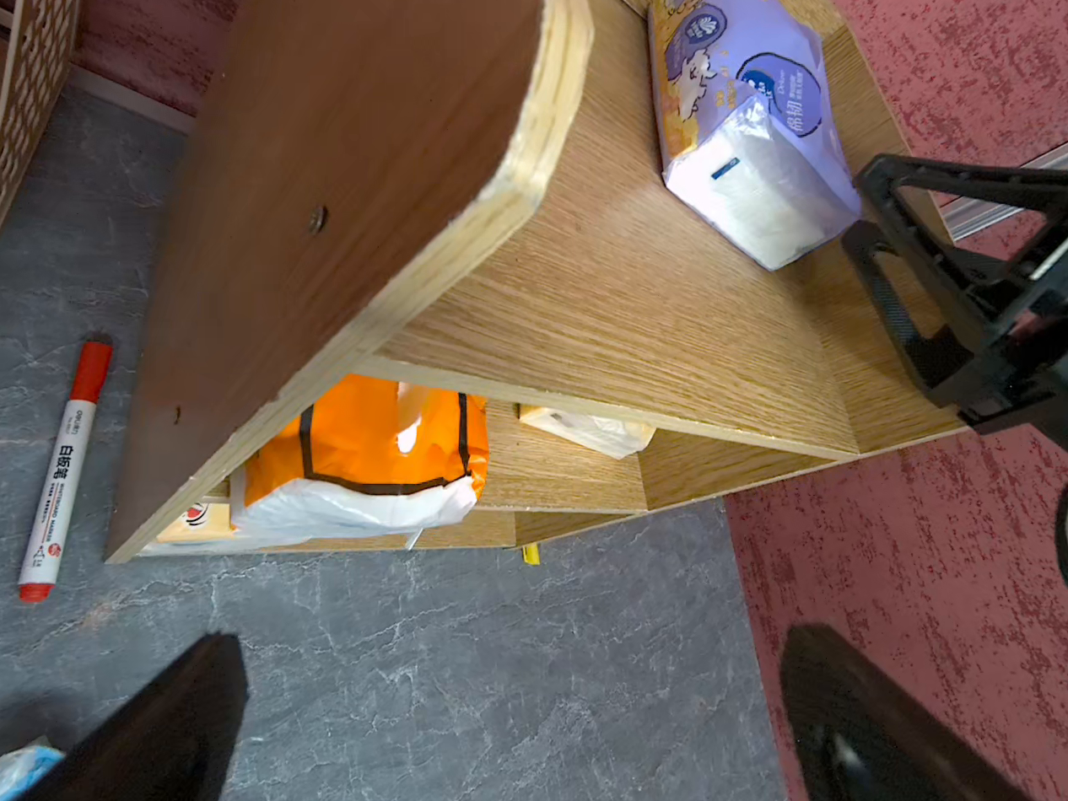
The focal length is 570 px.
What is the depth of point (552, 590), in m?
0.554
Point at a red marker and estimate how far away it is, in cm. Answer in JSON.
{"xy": [40, 565], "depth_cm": 31.2}
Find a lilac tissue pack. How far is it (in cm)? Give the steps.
Location: (754, 164)
Opposite edges: (658, 124), (827, 83)
Size in pixels = √((827 − 658)² + (124 − 83)²) = 174 px
Actual size ≈ 8.8 cm
Depth = focal length × actual size ÷ size in pixels = 570 × 8.8 ÷ 174 = 28.8 cm
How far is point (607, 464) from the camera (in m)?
0.412
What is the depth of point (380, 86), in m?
0.131
